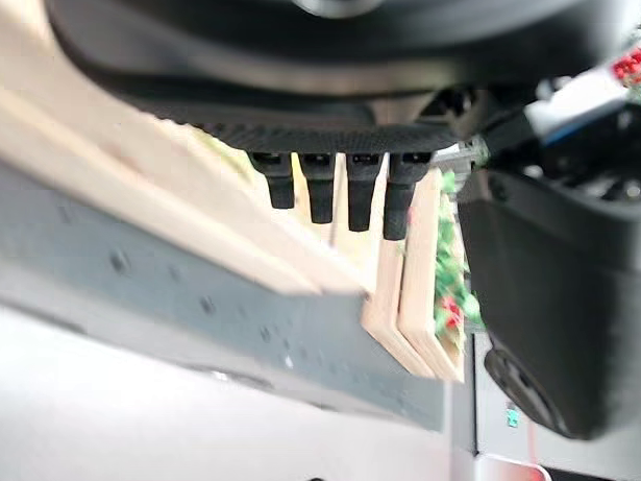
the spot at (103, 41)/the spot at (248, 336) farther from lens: spot at (248, 336)
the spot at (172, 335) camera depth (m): 0.32
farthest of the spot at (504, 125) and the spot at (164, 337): spot at (164, 337)
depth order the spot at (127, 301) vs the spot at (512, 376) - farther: spot at (127, 301)
